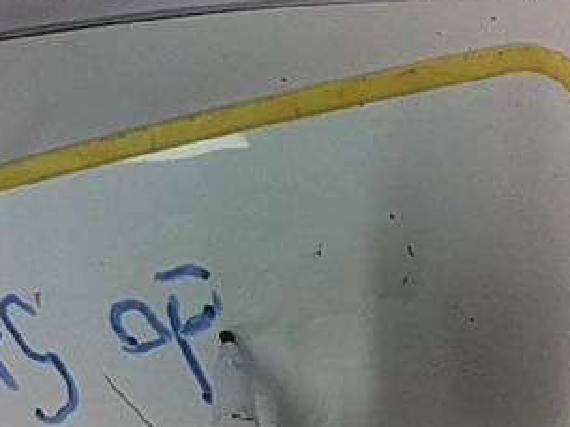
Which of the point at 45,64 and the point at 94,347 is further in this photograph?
the point at 45,64

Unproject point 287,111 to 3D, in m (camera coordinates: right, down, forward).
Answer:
(0.001, -0.021, 0.133)

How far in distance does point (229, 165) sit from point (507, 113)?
2.39 inches

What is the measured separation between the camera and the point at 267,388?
15.2cm

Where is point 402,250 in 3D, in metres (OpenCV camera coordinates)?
(0.026, 0.008, 0.142)

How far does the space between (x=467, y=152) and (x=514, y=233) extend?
22 millimetres

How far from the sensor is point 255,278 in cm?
14.4

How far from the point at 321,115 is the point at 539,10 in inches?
16.00

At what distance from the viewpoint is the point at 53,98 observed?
51.6 centimetres

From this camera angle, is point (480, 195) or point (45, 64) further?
point (45, 64)

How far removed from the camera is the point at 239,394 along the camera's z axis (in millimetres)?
127

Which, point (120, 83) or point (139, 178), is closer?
point (139, 178)

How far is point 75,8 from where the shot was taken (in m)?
0.634

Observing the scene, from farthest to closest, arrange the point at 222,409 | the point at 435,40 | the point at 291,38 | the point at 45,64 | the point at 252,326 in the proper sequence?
the point at 45,64, the point at 291,38, the point at 435,40, the point at 252,326, the point at 222,409

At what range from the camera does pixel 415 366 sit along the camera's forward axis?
0.150 meters

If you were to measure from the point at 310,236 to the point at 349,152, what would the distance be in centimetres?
2.1

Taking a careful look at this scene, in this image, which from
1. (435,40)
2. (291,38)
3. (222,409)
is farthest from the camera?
(291,38)

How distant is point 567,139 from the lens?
0.133m

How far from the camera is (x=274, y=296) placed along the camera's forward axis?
0.478 ft

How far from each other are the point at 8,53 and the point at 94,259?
534mm

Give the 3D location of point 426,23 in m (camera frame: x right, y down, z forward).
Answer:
(0.111, -0.146, 0.478)

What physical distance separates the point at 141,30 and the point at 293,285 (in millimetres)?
469

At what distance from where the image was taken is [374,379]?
0.151 m
